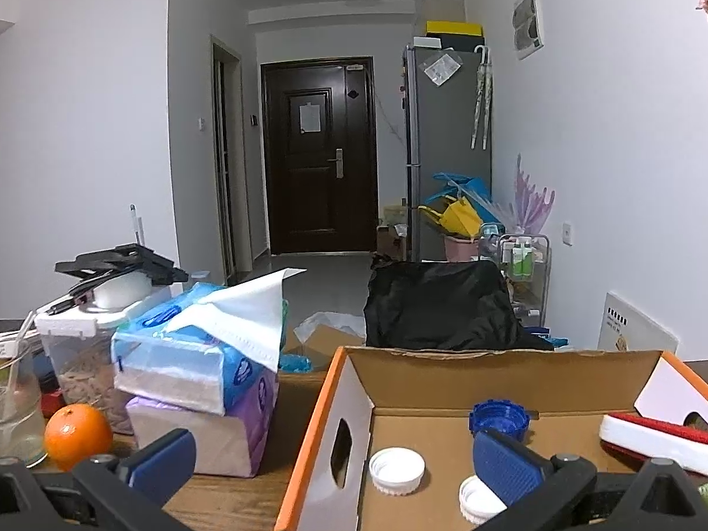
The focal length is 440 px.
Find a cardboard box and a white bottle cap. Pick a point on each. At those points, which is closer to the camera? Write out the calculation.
Cardboard box: pixel (381, 397), depth ≈ 39.8 cm
White bottle cap: pixel (397, 471), depth ≈ 30.5 cm
Compare the depths: 30.5 < 39.8
Answer: white bottle cap
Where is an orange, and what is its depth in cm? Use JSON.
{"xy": [80, 431], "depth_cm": 30.5}
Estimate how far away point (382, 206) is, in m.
4.461
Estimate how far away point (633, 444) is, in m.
0.275
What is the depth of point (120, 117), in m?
2.193
